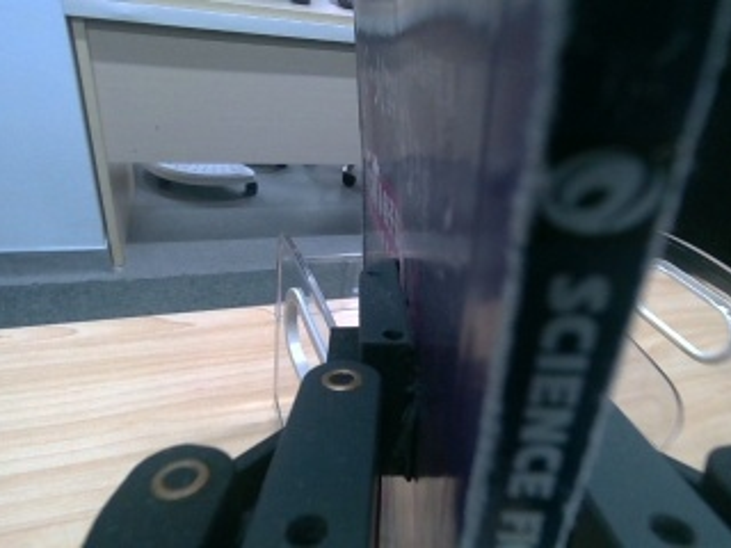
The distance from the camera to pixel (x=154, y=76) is 1.29 metres.
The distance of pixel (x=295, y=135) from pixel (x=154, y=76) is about 0.42 metres.
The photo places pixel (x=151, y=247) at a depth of 1.65 metres.
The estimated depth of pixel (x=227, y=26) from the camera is 1.27 metres.
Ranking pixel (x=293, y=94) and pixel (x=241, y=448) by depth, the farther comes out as pixel (x=293, y=94).
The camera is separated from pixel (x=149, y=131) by 1.36 metres.
